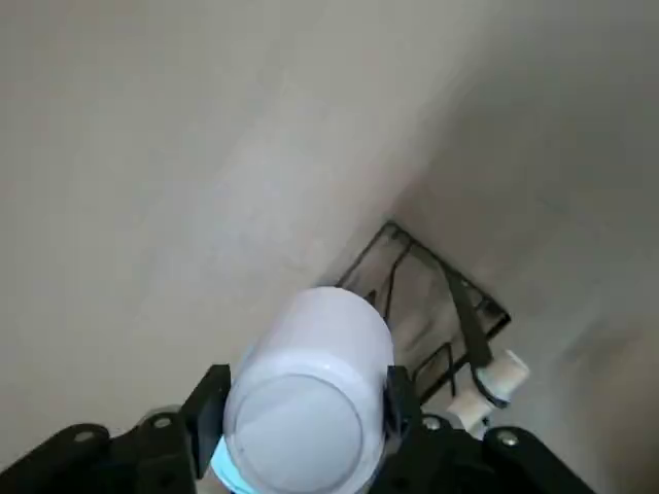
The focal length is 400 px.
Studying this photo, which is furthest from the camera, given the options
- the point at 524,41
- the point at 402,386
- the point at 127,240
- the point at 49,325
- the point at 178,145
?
the point at 49,325

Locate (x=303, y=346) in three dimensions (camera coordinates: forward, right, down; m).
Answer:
(0.139, -0.010, 0.033)

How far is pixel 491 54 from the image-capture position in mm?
294

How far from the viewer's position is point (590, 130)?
0.298 metres

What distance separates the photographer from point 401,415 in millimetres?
114

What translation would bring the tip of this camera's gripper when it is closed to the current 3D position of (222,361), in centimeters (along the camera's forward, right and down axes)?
(23.7, -9.9, 5.7)

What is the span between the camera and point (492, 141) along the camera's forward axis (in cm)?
31.0

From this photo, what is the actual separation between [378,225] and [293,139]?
100 millimetres

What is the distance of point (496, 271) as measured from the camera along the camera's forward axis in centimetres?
33.4

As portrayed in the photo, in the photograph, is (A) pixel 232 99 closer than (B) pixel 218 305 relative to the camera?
Yes

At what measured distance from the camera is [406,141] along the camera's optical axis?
31.8cm

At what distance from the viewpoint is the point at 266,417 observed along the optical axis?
0.134 meters

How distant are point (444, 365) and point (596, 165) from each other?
0.674ft

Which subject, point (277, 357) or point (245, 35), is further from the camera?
point (245, 35)

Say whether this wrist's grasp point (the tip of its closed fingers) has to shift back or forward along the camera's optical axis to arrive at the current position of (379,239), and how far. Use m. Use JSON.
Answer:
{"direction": "forward", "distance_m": 0.185}

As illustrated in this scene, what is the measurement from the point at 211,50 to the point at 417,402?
1.032 feet

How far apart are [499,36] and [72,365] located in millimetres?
503

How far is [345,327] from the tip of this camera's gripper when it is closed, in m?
0.025

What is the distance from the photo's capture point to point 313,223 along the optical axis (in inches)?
13.60

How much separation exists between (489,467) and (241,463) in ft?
0.274

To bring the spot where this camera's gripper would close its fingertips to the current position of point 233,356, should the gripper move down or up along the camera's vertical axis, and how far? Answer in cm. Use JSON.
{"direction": "down", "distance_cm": 5.1}

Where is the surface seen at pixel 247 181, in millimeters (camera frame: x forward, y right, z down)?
(344, -72, -61)

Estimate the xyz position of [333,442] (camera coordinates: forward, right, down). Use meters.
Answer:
(0.134, 0.001, 0.064)

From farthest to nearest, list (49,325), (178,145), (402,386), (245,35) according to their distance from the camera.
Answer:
(49,325), (178,145), (245,35), (402,386)

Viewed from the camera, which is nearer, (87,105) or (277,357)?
(277,357)

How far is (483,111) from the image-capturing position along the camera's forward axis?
1.000 ft

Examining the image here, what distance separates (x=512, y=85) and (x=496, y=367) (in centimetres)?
22.7
